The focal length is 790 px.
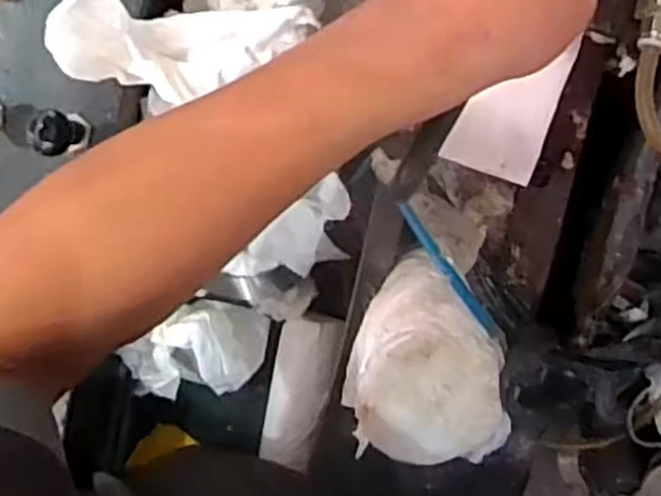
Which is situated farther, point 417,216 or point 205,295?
point 205,295

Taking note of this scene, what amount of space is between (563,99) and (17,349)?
31.9cm

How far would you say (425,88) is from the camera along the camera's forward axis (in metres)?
0.299

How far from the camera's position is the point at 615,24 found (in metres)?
0.395

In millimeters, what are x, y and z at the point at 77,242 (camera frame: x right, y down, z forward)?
(-91, -2, 287)

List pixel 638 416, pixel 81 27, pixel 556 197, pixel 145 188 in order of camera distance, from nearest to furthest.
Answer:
pixel 145 188, pixel 81 27, pixel 556 197, pixel 638 416

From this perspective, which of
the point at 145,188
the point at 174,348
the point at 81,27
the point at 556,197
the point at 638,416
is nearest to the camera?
the point at 145,188

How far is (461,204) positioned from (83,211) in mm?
241

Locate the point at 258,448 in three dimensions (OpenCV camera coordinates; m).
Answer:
(-0.051, 0.142, 0.561)

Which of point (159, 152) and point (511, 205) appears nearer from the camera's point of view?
point (159, 152)

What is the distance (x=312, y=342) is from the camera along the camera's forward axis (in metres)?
0.527

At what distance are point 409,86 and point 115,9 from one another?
0.188 metres

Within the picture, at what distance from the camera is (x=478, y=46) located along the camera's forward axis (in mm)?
302

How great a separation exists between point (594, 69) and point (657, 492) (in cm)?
35.4

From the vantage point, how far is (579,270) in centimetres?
51.2

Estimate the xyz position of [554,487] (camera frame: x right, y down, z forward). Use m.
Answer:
(0.197, 0.211, 0.693)

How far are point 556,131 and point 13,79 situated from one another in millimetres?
310

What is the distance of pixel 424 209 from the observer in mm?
420

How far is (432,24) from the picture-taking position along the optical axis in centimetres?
29.6

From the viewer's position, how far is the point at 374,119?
29.9 centimetres

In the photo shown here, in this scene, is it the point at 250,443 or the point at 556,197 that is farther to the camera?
the point at 250,443

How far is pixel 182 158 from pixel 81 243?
0.156 ft

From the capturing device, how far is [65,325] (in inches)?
11.54
